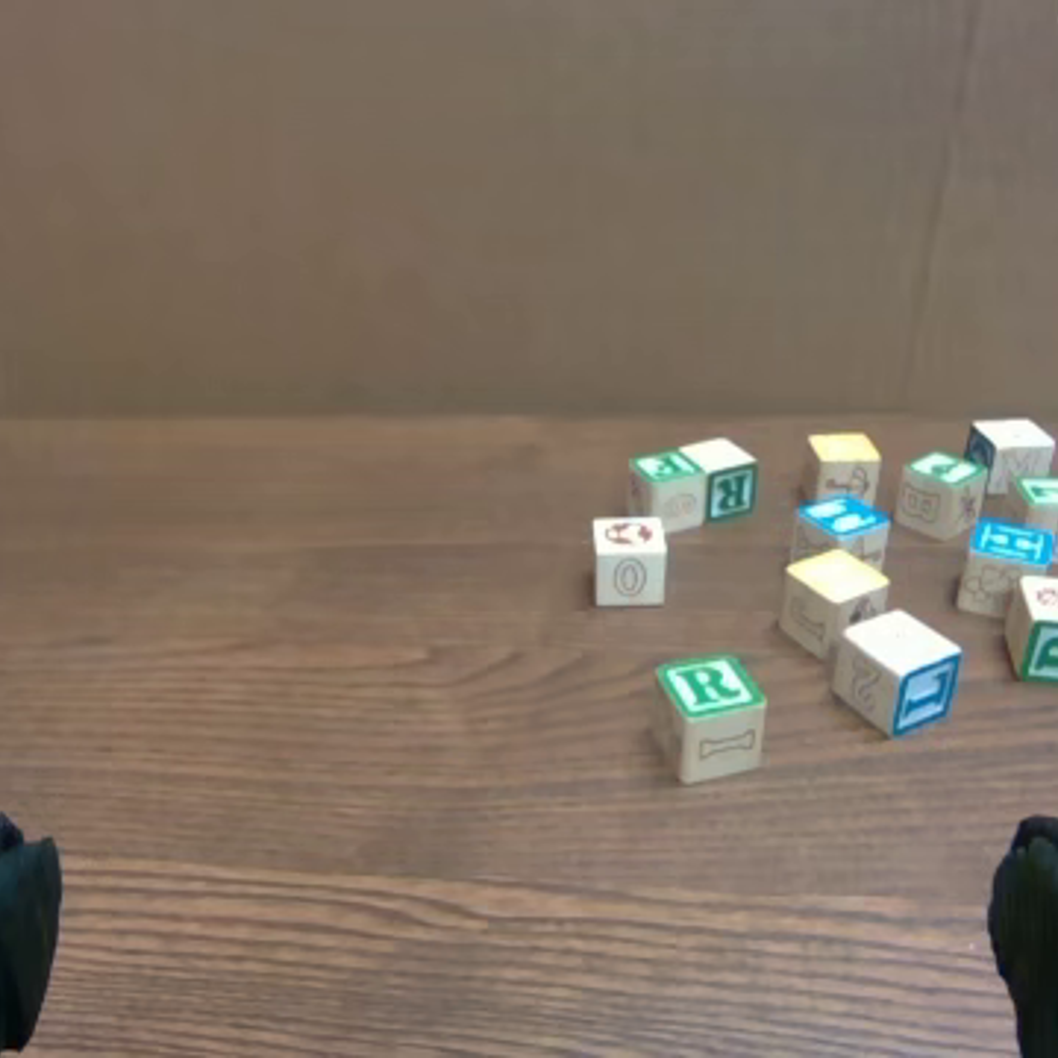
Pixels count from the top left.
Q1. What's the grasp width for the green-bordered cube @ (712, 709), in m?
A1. 0.036 metres.

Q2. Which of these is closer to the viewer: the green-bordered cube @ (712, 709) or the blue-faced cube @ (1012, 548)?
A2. The green-bordered cube.

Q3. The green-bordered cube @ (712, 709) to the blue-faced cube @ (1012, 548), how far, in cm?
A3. 16.9 centimetres.

